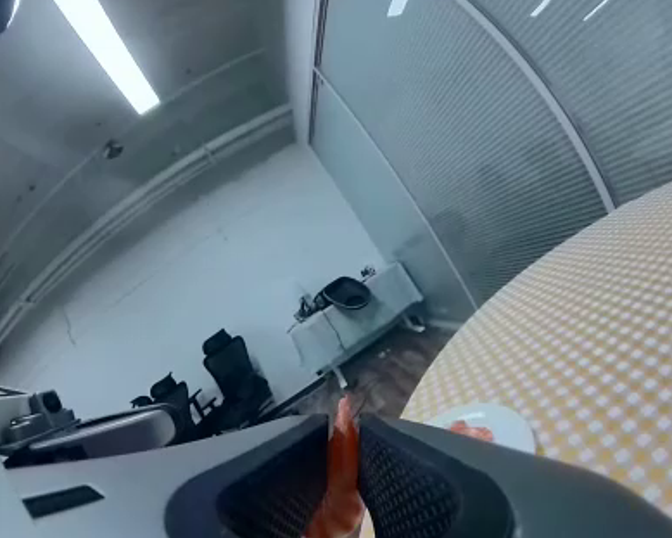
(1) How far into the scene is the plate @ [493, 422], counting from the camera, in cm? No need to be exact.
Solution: about 21 cm
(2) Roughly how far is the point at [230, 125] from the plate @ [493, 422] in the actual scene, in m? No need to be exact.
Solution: about 3.50 m
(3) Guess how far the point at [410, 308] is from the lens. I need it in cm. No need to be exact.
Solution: about 268 cm
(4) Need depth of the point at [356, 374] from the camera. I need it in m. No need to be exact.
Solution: about 2.46 m
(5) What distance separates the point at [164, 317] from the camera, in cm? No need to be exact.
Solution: about 262 cm
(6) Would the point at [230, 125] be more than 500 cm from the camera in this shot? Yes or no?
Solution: no
